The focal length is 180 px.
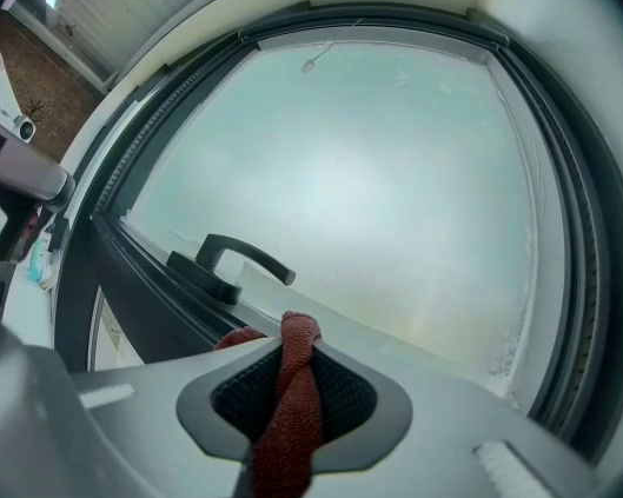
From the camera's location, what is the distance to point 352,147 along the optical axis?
22.6 cm

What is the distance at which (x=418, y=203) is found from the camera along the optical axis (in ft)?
0.616

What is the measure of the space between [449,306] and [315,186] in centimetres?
20.4

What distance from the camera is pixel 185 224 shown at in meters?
0.255

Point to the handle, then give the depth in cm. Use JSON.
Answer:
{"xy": [258, 258], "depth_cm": 15.8}

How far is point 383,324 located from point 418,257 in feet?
0.255

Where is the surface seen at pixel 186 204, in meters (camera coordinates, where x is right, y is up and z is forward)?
(-0.220, 0.081, 0.270)

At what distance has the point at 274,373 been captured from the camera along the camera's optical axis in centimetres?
8.6

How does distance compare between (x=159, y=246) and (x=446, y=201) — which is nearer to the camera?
(x=446, y=201)

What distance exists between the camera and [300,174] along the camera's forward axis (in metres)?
0.230

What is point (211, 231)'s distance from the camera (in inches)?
9.30

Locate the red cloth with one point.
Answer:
[280,430]

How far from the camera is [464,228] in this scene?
0.169 metres

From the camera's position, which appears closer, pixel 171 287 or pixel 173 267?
pixel 171 287

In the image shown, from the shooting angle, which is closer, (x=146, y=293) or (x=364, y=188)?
(x=146, y=293)

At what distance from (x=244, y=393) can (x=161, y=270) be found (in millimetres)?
181

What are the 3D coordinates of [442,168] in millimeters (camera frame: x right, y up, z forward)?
(169, 104, 193)

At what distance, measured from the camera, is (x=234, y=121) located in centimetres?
31.4

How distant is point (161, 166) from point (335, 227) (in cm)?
46.7
